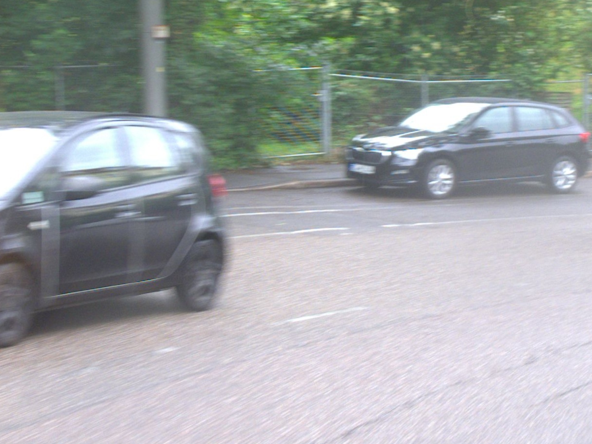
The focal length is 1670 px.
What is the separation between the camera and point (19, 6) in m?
27.2

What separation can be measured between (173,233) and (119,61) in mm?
14919

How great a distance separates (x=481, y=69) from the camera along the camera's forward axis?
3207 centimetres

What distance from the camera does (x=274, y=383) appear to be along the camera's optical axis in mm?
9900

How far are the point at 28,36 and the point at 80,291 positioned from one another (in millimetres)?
16569

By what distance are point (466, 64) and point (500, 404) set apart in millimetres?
22729

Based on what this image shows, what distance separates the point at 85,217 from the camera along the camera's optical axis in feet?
37.8

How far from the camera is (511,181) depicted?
88.9 feet

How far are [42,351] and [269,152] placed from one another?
53.2 ft

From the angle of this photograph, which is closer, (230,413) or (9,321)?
(230,413)

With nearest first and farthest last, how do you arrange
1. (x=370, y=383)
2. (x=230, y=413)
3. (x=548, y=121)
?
(x=230, y=413) → (x=370, y=383) → (x=548, y=121)

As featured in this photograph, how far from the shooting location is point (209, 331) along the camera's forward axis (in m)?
11.9

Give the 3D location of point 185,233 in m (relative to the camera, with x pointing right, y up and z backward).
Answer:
(-0.84, -0.09, -12.67)

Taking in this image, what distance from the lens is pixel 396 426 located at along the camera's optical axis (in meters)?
8.92

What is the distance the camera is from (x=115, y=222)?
11.9 meters

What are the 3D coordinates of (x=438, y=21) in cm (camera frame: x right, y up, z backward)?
(289, 406, -3404)

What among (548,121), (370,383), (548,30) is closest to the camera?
(370,383)

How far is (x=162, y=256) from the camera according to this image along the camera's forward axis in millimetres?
12440

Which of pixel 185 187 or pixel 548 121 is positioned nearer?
pixel 185 187

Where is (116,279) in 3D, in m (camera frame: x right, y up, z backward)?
(-1.28, -0.41, -11.88)

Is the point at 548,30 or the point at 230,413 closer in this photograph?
the point at 230,413

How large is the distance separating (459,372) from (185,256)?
2.58m

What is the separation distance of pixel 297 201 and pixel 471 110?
5238 mm
